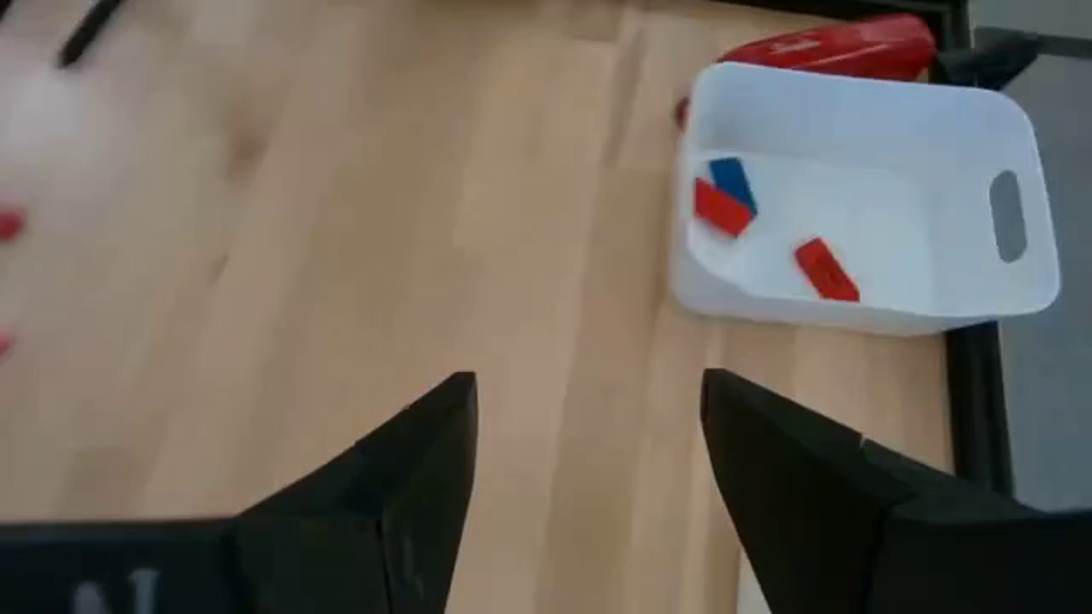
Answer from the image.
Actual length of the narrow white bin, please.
203 mm
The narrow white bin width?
145 mm
